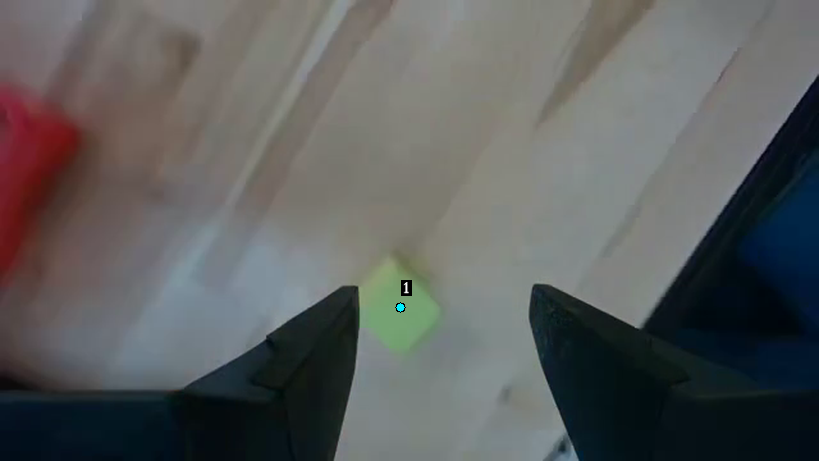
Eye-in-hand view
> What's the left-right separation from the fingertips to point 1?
1.7 cm to the left
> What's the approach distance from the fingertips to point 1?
9.5 cm
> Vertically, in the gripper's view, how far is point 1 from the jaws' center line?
5.5 cm down
